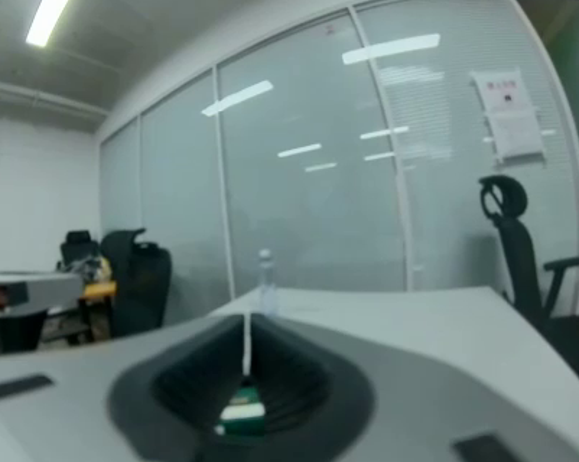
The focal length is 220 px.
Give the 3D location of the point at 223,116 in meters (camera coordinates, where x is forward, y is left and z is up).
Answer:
(1.382, 0.461, 0.836)

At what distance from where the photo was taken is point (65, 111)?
1.60 metres

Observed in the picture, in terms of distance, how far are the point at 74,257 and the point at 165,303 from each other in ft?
8.00

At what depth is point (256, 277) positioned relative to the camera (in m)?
1.40

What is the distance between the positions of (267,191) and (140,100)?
1895mm

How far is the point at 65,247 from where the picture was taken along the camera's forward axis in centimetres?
181.3

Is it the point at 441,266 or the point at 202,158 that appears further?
the point at 202,158

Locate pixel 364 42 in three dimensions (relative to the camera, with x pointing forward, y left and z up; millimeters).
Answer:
(1001, -492, 1077)

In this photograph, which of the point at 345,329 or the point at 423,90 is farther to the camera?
the point at 423,90

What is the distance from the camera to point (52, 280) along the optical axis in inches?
5.88

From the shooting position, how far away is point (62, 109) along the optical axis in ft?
5.05

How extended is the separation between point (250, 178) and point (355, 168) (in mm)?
647

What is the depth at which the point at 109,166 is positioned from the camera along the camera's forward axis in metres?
2.04

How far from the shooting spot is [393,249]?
1.09m

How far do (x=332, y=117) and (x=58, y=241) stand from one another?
129.35 inches

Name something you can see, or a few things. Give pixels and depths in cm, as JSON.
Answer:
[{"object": "tissue pack", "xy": [241, 406], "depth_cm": 24.8}]

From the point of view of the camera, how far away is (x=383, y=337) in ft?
1.82
